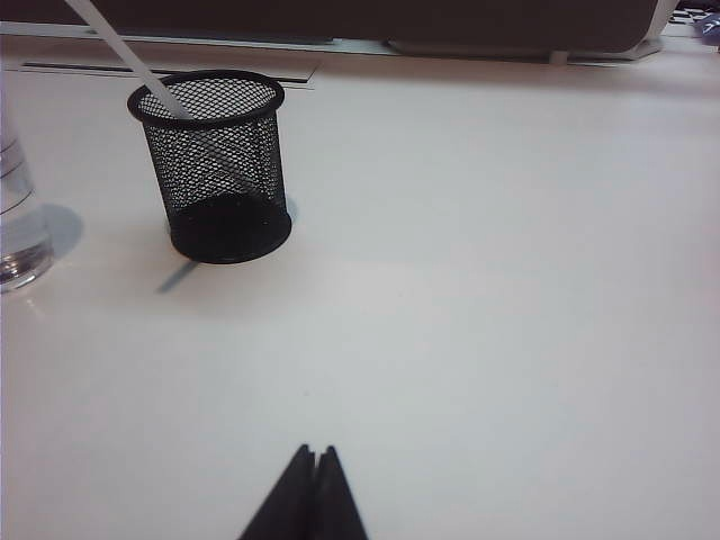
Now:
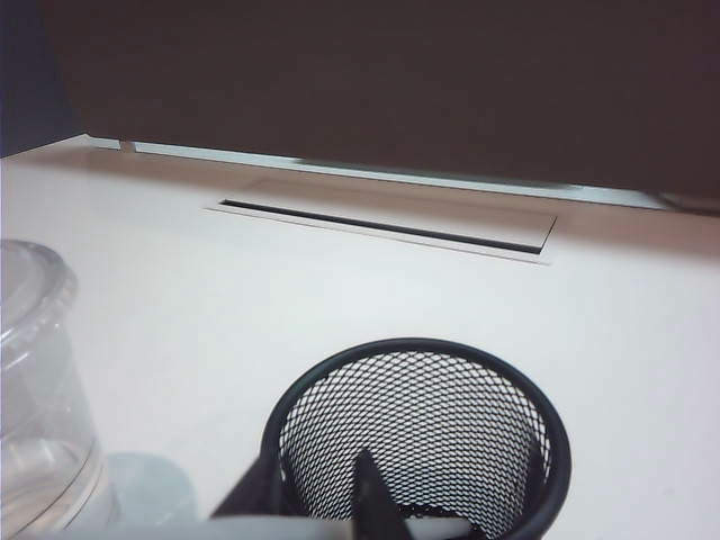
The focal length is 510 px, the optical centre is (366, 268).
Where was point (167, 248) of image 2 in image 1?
out of view
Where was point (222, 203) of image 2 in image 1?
[23, 65]
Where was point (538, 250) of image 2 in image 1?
[305, 81]
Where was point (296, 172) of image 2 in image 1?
[87, 40]
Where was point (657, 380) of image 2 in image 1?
[371, 136]
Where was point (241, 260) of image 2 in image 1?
[56, 101]
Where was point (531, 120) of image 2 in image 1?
out of view
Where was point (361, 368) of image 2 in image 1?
[176, 88]
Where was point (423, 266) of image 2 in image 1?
hidden
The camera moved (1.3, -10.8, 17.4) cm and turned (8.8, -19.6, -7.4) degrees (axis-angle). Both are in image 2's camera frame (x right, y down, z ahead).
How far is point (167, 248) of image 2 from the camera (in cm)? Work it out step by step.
Match in image 1: out of view, so can't triangulate
Estimated depth ≈ 51.7 cm
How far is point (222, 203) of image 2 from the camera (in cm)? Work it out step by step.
Match in image 1: (23, 65)
Lens distortion: small
With the camera's turn undone = (23, 65) rotated by (-8.8, 19.6, 7.4) degrees = (263, 148)
Parallax in y = 148 - 203 = -55 px
Pixels from centre = 148 - 268 = -120 px
Depth = (focal length × move down - pixels from centre × move ahead) / parallax = (510 × (-10.8) - (-120) × 17.4) / (-55) = (-5508 - (-2088)) / (-55) = -3420 / (-55) = 62.2 cm
